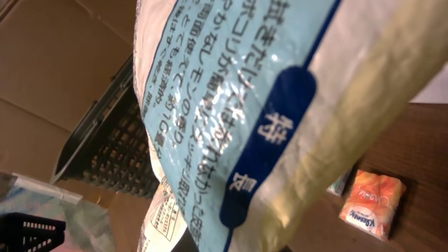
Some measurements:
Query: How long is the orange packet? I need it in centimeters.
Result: Roughly 7.3 cm.
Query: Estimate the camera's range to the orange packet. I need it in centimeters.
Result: Roughly 27.4 cm.
